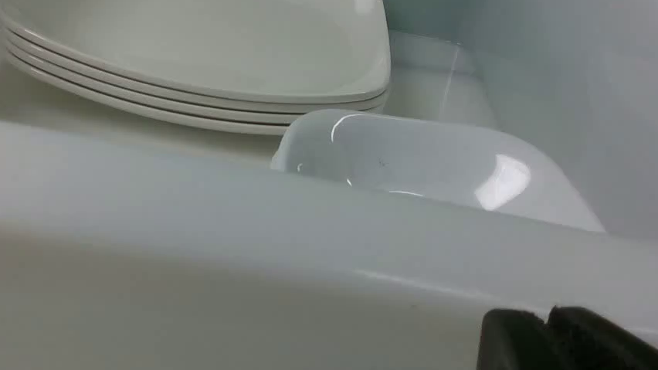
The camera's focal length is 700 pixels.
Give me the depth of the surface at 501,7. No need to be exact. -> 52 cm
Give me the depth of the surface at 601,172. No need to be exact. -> 36 cm
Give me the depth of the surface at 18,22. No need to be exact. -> 37 cm
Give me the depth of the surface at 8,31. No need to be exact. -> 37 cm
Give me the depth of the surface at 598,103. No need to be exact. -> 37 cm
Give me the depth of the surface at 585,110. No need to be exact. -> 38 cm
